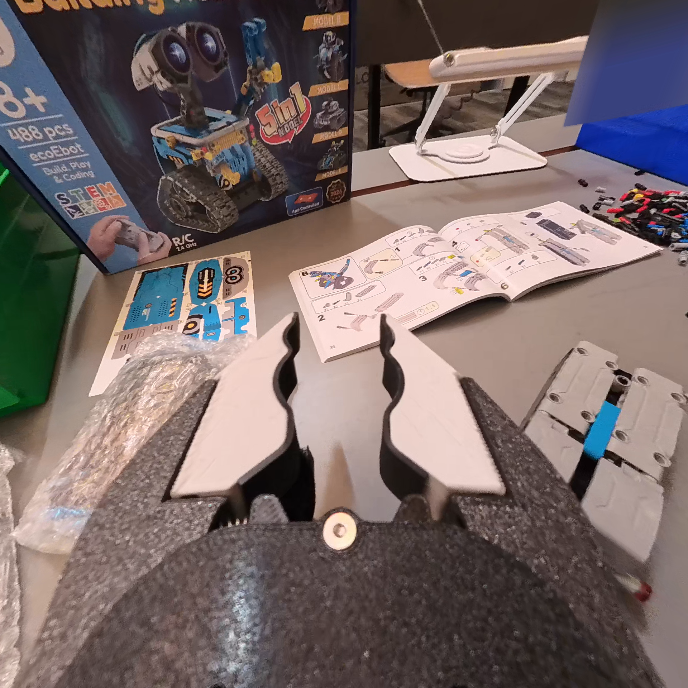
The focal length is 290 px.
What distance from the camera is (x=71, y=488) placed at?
5.47 inches

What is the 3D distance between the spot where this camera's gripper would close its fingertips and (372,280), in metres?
0.143

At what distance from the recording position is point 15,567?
152mm

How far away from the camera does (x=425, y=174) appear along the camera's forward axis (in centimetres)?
45.3

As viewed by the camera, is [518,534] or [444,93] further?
[444,93]

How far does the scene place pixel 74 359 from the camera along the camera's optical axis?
0.819ft

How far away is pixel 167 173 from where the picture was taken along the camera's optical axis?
28.7 cm

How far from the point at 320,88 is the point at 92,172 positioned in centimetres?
23.4

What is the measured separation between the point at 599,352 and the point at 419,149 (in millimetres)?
464

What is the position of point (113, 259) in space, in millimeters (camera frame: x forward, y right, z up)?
(317, -253, 93)

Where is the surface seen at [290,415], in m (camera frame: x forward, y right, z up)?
(0.080, -0.015, -0.020)

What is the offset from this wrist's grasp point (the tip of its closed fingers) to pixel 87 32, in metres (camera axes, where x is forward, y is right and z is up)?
(0.054, -0.183, 0.208)

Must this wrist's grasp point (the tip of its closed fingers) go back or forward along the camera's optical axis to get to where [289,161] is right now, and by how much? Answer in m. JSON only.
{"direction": "forward", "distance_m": 0.183}

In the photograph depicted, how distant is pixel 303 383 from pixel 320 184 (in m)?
0.284

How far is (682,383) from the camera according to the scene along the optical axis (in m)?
0.201

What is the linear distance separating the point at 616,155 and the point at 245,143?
54.8 cm

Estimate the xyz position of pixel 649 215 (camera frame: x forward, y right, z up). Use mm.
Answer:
(336, 355, 149)

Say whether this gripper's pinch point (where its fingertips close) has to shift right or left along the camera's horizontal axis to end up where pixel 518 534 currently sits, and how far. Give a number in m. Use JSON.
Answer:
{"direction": "right", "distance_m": 0.033}

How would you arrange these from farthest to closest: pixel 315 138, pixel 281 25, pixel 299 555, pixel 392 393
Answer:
pixel 315 138
pixel 281 25
pixel 392 393
pixel 299 555

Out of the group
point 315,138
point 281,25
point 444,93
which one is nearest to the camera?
point 281,25

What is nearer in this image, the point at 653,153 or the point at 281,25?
the point at 281,25

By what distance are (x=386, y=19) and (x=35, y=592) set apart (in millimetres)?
546

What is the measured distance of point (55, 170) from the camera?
0.809 ft

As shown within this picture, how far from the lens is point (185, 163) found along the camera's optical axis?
0.946 feet

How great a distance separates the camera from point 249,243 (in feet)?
1.172

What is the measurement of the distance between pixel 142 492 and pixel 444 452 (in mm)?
68

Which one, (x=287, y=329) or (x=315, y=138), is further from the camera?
(x=315, y=138)
